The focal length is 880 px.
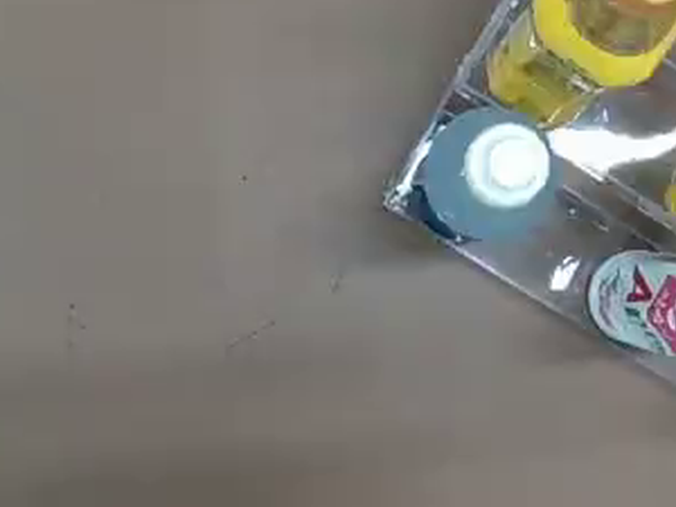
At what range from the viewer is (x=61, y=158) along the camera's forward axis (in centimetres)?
63.6

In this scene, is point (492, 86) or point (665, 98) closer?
point (492, 86)

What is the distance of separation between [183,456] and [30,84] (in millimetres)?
287

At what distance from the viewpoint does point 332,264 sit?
0.63 m

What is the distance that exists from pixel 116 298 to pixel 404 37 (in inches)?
10.96

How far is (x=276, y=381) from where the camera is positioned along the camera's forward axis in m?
0.63

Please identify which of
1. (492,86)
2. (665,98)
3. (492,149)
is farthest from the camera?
(665,98)

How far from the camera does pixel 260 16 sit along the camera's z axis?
63.1 centimetres

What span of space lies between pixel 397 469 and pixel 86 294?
10.16 inches

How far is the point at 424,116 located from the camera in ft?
2.06

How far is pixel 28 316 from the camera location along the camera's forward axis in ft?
2.09

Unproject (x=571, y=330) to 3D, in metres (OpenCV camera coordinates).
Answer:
(0.170, 0.056, 0.627)

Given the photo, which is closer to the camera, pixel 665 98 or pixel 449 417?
pixel 665 98

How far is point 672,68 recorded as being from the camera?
55.3 centimetres

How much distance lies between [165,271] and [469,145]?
0.968ft

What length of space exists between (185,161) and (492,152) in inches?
11.38

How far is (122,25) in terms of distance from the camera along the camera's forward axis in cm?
63.4

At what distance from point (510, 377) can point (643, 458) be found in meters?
0.12

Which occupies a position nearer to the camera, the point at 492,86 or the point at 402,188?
the point at 492,86

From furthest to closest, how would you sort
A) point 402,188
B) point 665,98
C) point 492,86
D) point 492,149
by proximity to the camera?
1. point 402,188
2. point 665,98
3. point 492,86
4. point 492,149

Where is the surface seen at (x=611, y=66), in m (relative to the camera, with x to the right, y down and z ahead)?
(0.117, -0.080, 0.370)

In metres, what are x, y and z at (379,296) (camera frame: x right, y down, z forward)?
(0.031, 0.031, 0.631)

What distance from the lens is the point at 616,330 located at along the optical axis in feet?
1.86
